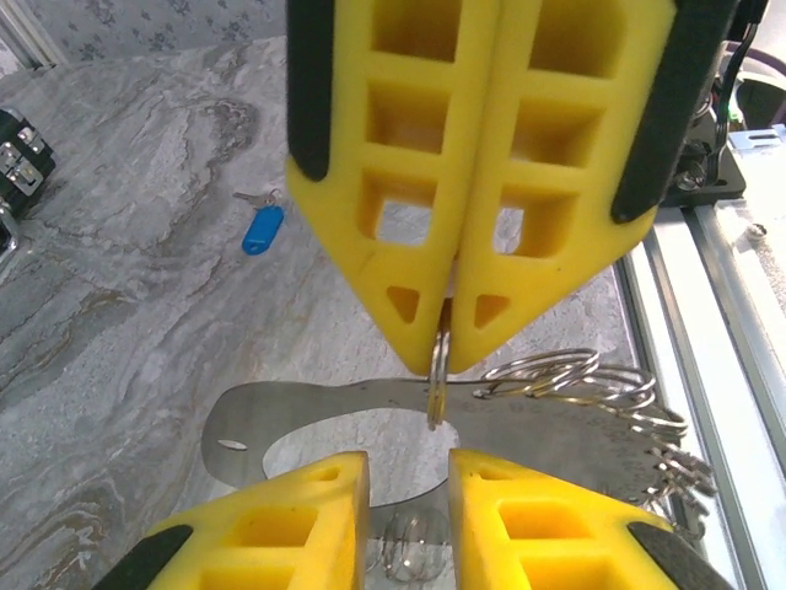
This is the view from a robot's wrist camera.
Direction check: does moving the blue key to the metal strip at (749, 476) mean going left or right in the image? Right.
Is the metal strip at a larger or smaller distance from the camera than the blue key? Say farther or closer. Closer.
Relative to the photo, should the blue key be pushed down or up so it arrives at the metal strip? Down.
